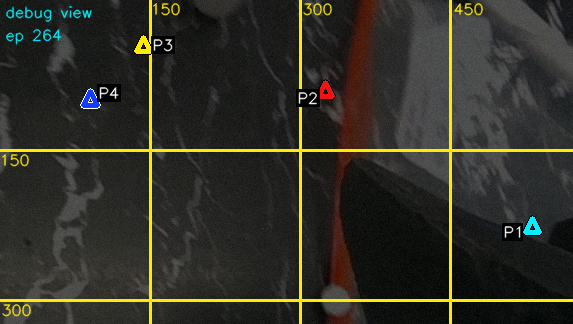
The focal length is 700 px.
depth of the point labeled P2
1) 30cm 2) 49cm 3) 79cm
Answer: 2
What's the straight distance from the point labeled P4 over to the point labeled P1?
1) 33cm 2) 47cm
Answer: 1
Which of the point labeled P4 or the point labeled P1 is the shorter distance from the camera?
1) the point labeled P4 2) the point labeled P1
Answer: 1
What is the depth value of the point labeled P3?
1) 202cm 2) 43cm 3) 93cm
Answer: 2
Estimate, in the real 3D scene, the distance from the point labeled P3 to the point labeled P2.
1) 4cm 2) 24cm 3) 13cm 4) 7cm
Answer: 3
